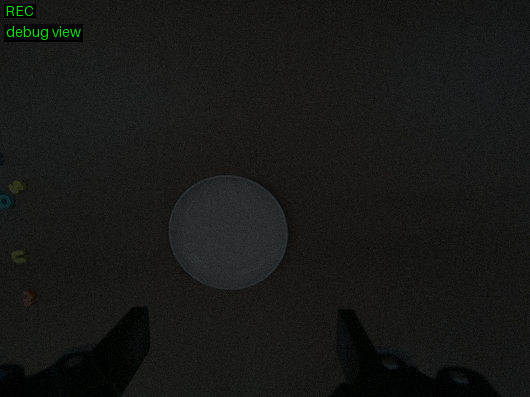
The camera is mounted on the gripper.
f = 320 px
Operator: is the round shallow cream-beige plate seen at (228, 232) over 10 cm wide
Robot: yes
